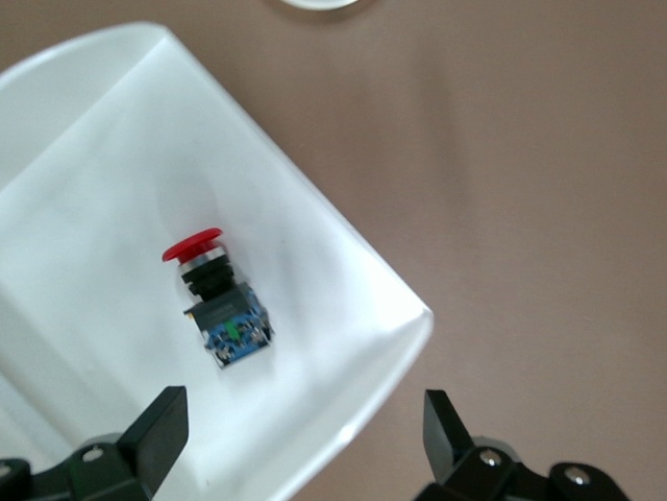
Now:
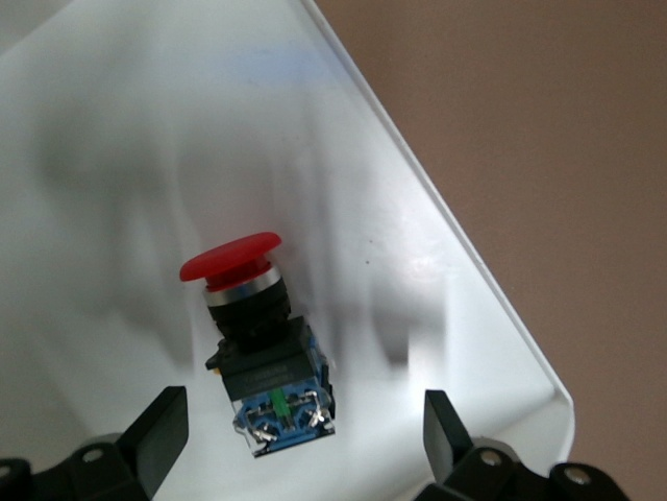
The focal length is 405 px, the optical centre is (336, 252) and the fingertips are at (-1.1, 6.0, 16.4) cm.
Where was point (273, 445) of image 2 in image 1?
[232, 359]
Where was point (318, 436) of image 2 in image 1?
[259, 348]
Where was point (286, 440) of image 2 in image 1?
[240, 355]
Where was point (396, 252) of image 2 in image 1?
[301, 233]
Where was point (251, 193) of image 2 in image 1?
[203, 206]
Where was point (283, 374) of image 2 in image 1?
[231, 309]
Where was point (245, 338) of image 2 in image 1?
[204, 291]
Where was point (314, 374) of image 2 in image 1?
[250, 308]
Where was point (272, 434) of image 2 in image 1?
[230, 352]
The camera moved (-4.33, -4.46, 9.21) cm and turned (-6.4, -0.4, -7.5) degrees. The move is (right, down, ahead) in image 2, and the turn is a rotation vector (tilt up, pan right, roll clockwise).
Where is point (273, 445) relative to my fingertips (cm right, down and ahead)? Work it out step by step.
Same point in image 1: (232, 359)
Lens distortion: small
With the camera's turn undone = (232, 359) rotated by (6.4, 0.4, 7.5) degrees = (227, 298)
Disparity in y = 298 − 445 = -147 px
Pixels from centre = 298 − 252 = 46 px
Depth = (focal length × move down − pixels from centre × move ahead) / disparity = (405 × (-4.46) − 46 × 9.21) / (-147) = (-1806.3 − 423.66) / (-147) = -2229.96 / (-147) = 15.2 cm
Right of the camera = (x − centre x) × depth / focal length = (273 − 336) × 15.2 / 405 = -2.4 cm
Down from the camera = (y − centre y) × depth / focal length = (445 − 252) × 15.2 / 405 = 7.2 cm
From the fingertips = (right, down, depth) − fingertips = (-2.4, 7.2, 15.2) − (-1.1, 6.0, 16.4) = (-1.3, 1.2, -1.2) cm
Between the fingers? maybe
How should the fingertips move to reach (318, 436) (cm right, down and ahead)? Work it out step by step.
Same point in image 1: (259, 348)
Lens distortion: small
With the camera's turn undone = (259, 348) rotated by (6.4, 0.4, 7.5) degrees = (255, 291)
Disparity in y = 291 − 436 = -145 px
Pixels from centre = 291 − 252 = 39 px
Depth = (focal length × move down − pixels from centre × move ahead) / disparity = (405 × (-4.46) − 39 × 9.21) / (-145) = (-1806.3 − 359.19) / (-145) = -2165.49 / (-145) = 14.9 cm
Right of the camera = (x − centre x) × depth / focal length = (318 − 336) × 14.9 / 405 = -0.7 cm
Down from the camera = (y − centre y) × depth / focal length = (436 − 252) × 14.9 / 405 = 6.8 cm
From the fingertips = (right, down, depth) − fingertips = (-0.7, 6.8, 14.9) − (-1.1, 6.0, 16.4) = (0.4, 0.8, -1.5) cm
Between the fingers? yes
